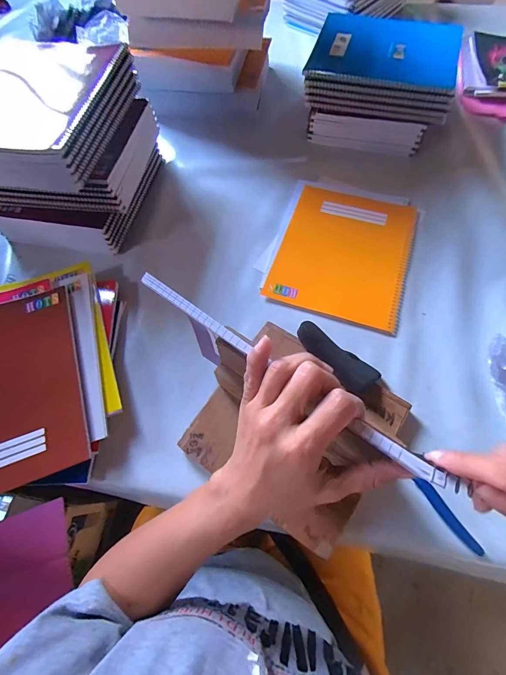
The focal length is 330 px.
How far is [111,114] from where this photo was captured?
0.478 m

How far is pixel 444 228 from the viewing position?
20.90 inches

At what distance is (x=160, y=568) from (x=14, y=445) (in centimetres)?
23.6

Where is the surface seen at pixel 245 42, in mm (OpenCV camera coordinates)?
(-12, -527, 571)

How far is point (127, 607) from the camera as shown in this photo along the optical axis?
26.2cm

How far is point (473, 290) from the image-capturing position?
477 mm

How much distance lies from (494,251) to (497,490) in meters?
0.473

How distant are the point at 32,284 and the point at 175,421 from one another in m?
0.290

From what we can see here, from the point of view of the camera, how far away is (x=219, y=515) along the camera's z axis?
23.9 cm

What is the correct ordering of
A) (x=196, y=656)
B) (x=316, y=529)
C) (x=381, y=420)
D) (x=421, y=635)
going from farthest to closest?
(x=421, y=635), (x=381, y=420), (x=316, y=529), (x=196, y=656)

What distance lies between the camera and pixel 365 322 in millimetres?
466

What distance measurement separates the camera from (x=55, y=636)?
23.4 cm

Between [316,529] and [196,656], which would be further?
[316,529]

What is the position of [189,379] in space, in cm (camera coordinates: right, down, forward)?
(-8.8, 5.8, 45.5)

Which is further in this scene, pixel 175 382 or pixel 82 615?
pixel 175 382

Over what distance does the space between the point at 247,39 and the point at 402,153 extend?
34.8 cm

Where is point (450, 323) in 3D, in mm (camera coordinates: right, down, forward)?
(283, -21, 458)

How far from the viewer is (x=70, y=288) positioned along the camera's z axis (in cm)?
47.4

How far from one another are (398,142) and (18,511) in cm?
114.2

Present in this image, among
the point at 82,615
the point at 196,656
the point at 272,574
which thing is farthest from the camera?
the point at 272,574

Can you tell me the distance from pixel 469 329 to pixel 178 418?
418 millimetres

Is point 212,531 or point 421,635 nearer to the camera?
point 212,531

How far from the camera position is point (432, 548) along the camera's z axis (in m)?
0.349
